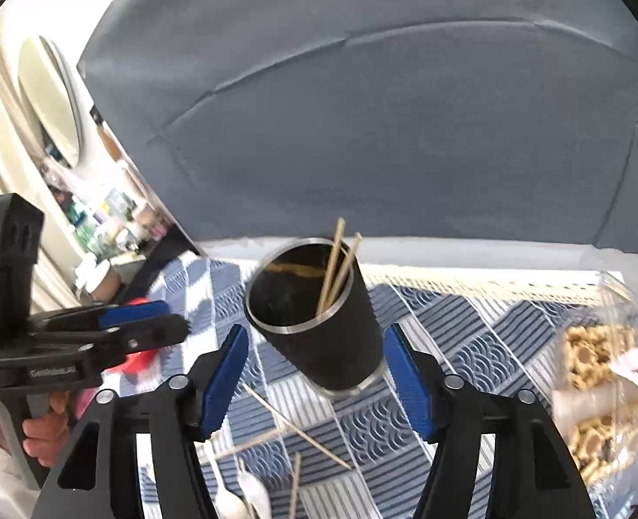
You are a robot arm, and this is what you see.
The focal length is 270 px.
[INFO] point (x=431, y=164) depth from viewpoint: 30.4 cm
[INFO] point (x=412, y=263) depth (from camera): 39.7 cm
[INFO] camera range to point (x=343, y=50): 22.7 cm
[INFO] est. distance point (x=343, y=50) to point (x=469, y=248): 32.7 cm
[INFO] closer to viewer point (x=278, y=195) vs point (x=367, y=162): Point (x=367, y=162)
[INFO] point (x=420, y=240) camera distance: 41.0 cm
